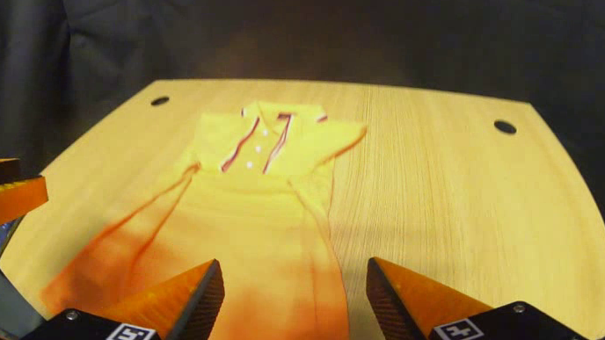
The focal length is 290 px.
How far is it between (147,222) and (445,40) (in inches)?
26.46

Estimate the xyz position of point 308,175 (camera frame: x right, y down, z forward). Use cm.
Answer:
(0.8, 0.9, 40.0)

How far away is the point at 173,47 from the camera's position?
2.223ft

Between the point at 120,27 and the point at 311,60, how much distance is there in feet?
2.05

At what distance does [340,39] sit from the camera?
56.9 centimetres

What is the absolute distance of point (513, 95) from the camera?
0.55 metres

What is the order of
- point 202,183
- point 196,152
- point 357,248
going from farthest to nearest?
point 196,152 > point 202,183 > point 357,248

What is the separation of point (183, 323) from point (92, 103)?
3.291 ft

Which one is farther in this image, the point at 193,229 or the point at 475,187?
the point at 475,187

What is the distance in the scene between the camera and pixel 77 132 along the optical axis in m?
0.80

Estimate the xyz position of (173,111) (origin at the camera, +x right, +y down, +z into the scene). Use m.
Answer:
(-0.308, -0.156, 0.616)

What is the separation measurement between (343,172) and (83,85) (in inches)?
35.30

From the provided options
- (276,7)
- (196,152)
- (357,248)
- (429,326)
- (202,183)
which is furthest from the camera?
(276,7)

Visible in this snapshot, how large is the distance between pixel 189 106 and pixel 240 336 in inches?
22.71

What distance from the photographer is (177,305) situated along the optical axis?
99mm

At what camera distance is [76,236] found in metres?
0.30

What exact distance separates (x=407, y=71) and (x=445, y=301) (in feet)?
2.03

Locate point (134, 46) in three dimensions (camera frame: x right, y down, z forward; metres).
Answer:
(-0.521, -0.428, 0.686)

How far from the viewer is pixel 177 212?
34.3cm

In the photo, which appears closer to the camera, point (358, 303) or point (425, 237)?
point (358, 303)

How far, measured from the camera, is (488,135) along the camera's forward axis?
46.4 cm

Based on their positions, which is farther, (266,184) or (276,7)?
(276,7)

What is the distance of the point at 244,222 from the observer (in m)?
0.33
